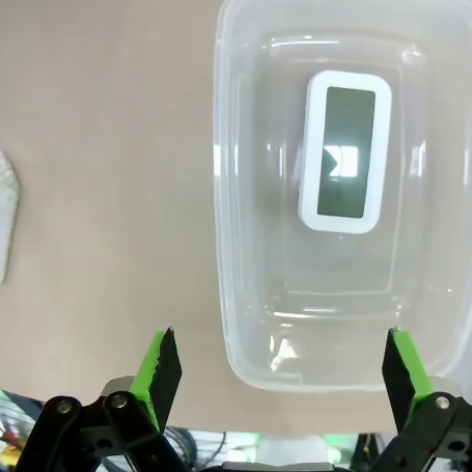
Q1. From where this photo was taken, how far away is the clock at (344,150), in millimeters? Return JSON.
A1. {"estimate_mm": 300}

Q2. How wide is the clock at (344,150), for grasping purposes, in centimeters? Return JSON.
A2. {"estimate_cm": 7.0}

